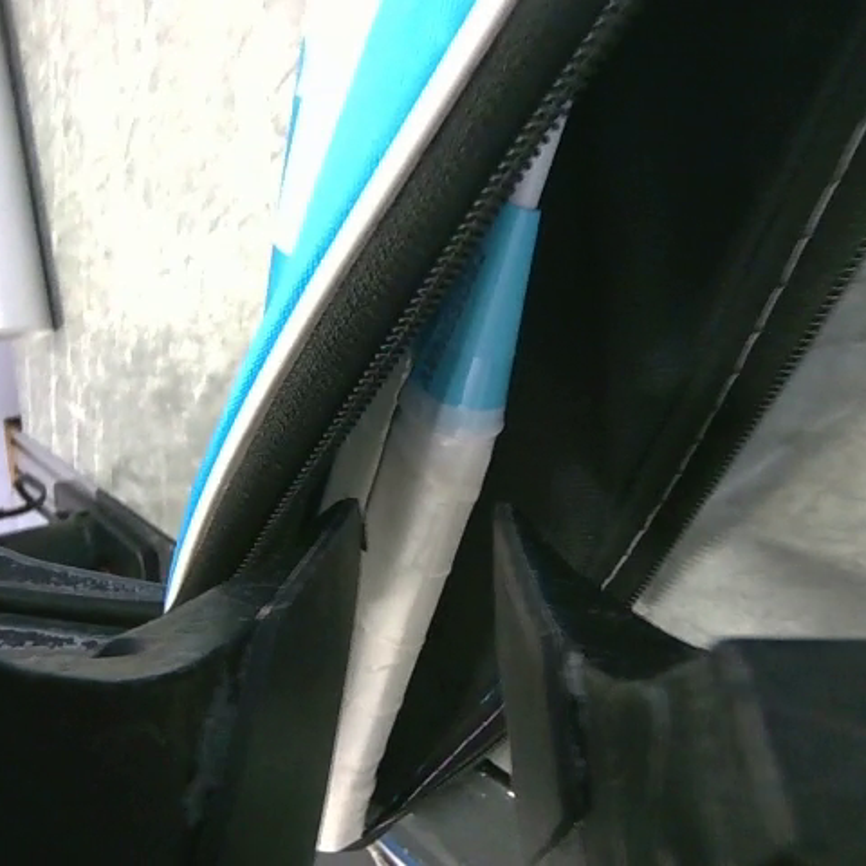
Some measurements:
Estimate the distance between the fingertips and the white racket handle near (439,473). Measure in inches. About 0.8 inches straight-line.
